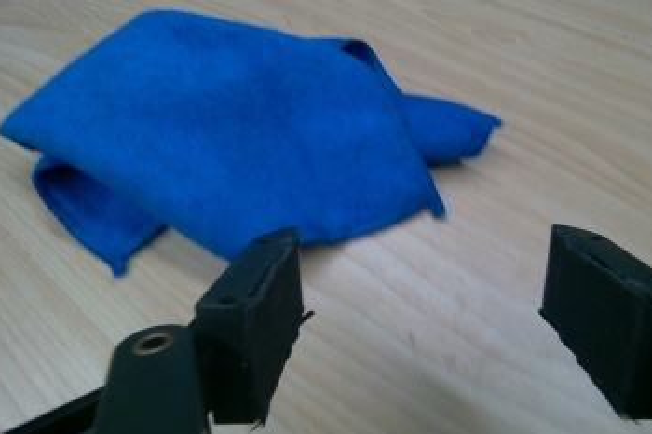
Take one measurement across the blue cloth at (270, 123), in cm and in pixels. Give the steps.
Physical span: about 17.2 cm
Opposite edges: (43, 155), (443, 100)
Span in pixels = sqrt((443 - 43)^2 + (155 - 100)^2) = 404 px
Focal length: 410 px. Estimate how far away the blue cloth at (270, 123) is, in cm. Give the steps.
Distance from the camera = focal length * physical span / span in pixels = 410 * 17.2 / 404 = 17.5 cm
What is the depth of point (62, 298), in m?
0.153
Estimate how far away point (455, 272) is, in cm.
16.2
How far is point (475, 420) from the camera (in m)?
0.132
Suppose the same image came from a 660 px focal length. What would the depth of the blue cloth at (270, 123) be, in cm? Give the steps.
Distance from the camera = focal length * physical span / span in pixels = 660 * 17.2 / 404 = 28.1 cm
